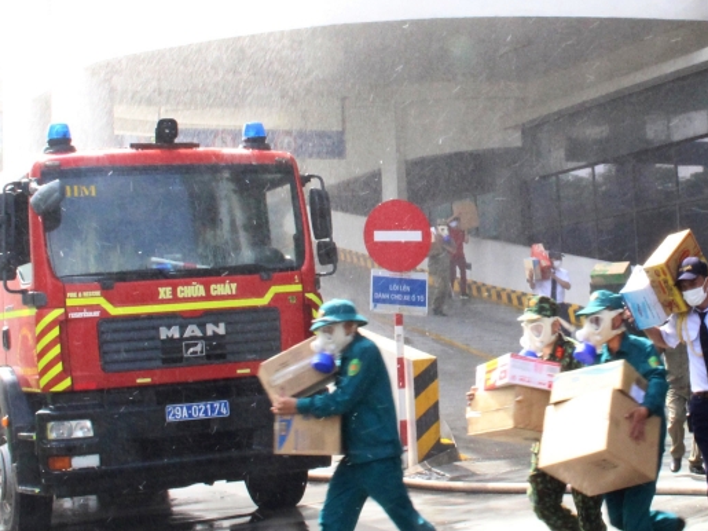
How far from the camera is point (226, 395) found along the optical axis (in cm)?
896

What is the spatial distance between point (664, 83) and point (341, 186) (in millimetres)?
11303

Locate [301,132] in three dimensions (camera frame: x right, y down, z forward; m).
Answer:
(-1.20, -3.07, 28.61)

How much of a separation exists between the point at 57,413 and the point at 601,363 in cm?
421

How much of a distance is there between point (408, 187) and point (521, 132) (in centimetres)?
333

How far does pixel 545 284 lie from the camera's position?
19.7 m

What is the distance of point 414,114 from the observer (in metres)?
28.0

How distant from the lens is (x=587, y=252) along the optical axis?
2514cm

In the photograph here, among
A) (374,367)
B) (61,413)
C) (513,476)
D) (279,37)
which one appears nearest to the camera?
(374,367)

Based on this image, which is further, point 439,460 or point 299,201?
point 439,460

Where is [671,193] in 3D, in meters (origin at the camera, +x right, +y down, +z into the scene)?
(5.80, -1.32, 22.12)

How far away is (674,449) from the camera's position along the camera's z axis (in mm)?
10183

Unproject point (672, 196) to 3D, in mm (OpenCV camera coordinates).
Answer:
(5809, -1265, 22077)

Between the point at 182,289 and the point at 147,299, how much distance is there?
9.7 inches

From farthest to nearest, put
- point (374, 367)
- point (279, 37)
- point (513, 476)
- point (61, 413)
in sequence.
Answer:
1. point (279, 37)
2. point (513, 476)
3. point (61, 413)
4. point (374, 367)

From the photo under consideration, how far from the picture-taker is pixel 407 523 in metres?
6.08

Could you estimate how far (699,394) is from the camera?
668cm

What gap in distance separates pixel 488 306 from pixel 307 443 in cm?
1899

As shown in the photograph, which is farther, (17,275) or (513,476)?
(513,476)

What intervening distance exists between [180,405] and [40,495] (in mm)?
1187

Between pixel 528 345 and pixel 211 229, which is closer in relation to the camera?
pixel 528 345

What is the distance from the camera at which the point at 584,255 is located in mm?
25282

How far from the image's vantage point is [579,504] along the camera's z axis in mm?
6224
